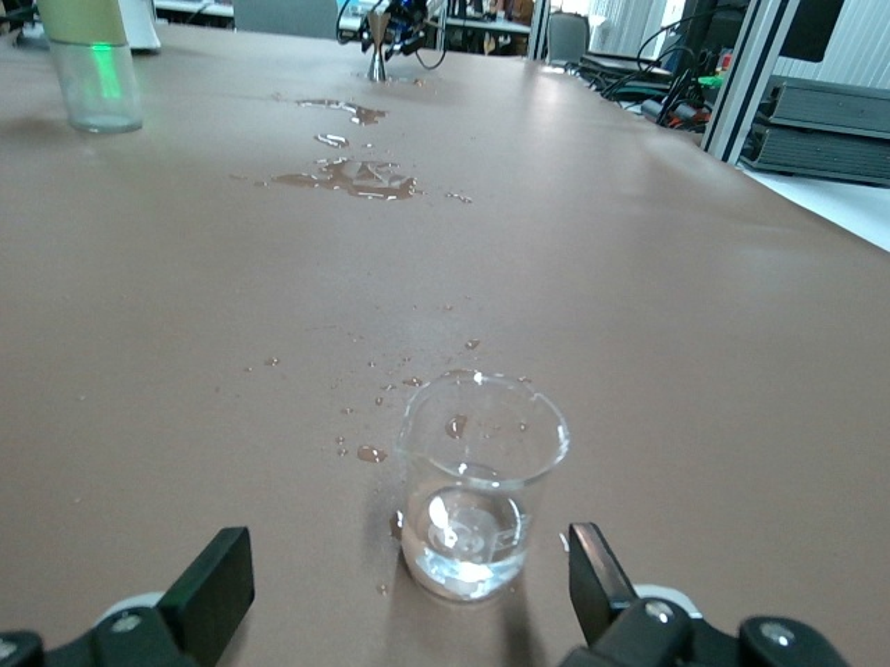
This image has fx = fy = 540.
the cup @ (480, 443) offset from the gripper tips along pointing direction = 8cm.
claw alignment to the cup @ (480, 443) = Right by 3cm, up by 0cm.
